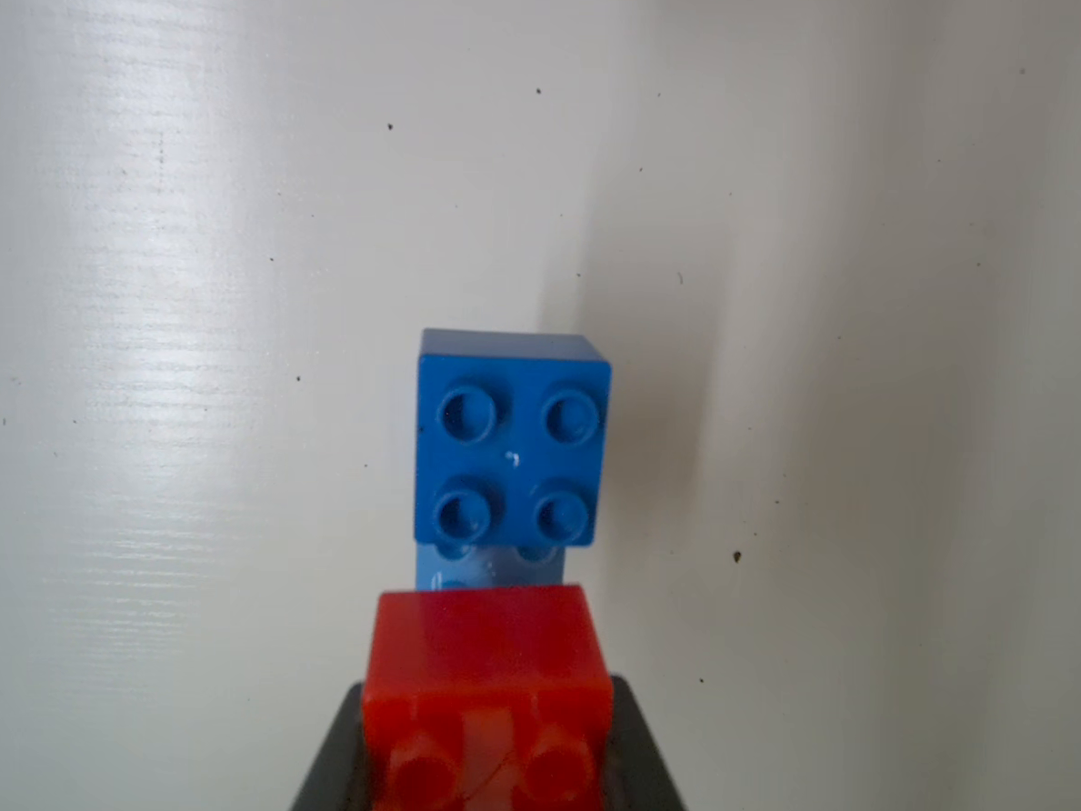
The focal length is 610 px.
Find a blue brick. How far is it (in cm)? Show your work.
Location: (514, 392)
Edges: (416, 436), (603, 443)
Apparent size = sqrt((603 - 416)**2 + (443 - 436)**2) = 187 px
Real size ~ 3.0 cm
Depth = focal length * real size / apparent size = 610 * 3.0 / 187 = 9.8 cm
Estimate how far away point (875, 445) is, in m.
0.221
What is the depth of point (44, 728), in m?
0.226
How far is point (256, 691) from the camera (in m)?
0.229
